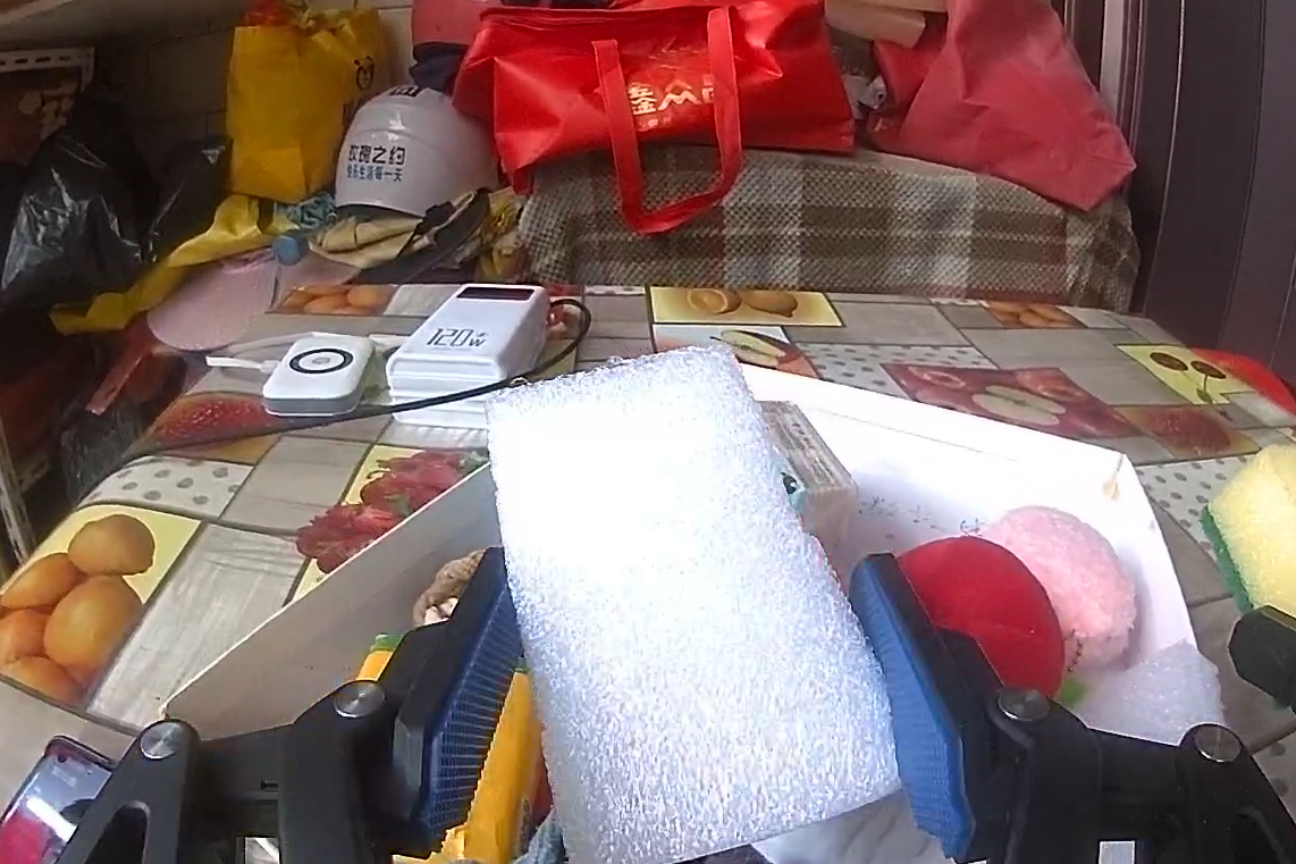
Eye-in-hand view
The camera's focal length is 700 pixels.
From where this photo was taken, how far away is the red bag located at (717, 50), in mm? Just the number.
627
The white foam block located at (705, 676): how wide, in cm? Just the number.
4.9
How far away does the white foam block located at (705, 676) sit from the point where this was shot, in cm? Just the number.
9.7
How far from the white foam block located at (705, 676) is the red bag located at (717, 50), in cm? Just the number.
65.5
